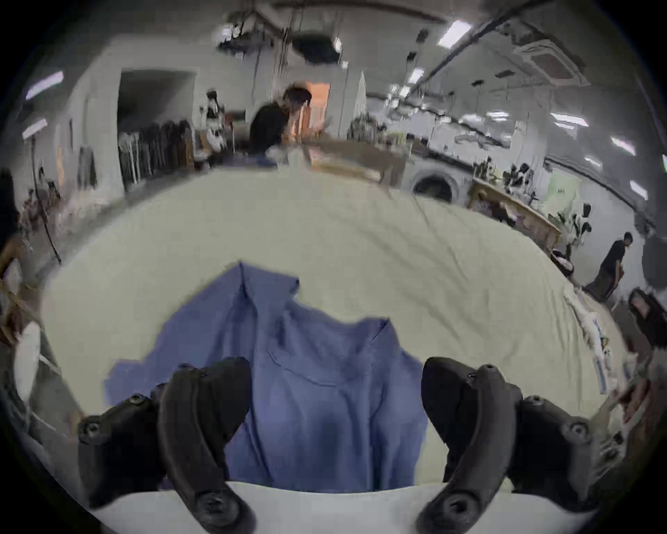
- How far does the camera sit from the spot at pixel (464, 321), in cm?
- 29.4cm from the camera.
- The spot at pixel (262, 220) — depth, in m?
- Maybe 0.425m.
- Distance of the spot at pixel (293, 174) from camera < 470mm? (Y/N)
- N.
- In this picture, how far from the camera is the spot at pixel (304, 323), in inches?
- I'd estimate 9.3in.
